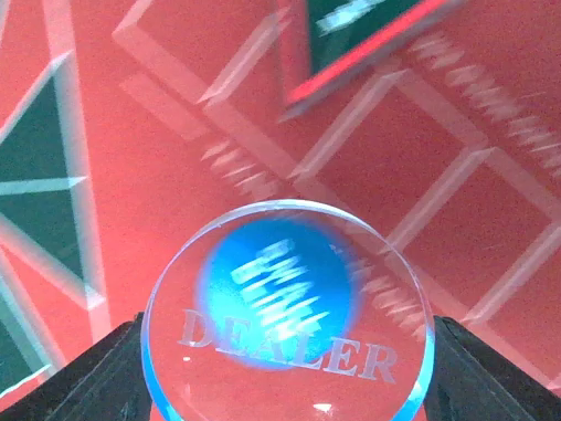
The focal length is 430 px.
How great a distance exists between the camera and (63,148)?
0.453ft

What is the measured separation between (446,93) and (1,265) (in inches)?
6.16

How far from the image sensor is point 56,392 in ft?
0.205

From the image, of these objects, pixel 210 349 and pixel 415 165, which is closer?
pixel 210 349

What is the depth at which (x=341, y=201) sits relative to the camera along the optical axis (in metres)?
0.139

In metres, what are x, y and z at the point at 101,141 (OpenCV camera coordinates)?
(-0.058, -0.022, 0.137)

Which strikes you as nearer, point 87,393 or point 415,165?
point 87,393

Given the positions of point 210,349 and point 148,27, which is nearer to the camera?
point 210,349

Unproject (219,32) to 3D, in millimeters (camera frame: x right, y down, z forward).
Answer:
(-19, -55, 131)

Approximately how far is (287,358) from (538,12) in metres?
0.125

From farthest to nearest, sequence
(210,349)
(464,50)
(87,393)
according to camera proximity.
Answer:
(464,50)
(210,349)
(87,393)

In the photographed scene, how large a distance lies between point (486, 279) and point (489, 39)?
0.248ft

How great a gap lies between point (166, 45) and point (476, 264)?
12.1cm

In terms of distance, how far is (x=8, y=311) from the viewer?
0.482 ft

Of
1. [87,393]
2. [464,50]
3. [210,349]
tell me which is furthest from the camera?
[464,50]

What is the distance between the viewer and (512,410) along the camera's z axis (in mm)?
58

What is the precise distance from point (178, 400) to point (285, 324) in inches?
0.97

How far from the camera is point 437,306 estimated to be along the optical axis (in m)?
0.143

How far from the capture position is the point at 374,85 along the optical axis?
0.133 metres

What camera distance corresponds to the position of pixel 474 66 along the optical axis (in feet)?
0.431

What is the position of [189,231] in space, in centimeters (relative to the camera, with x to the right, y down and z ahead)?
(-3.0, 0.7, 14.1)

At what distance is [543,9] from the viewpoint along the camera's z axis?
0.128 meters
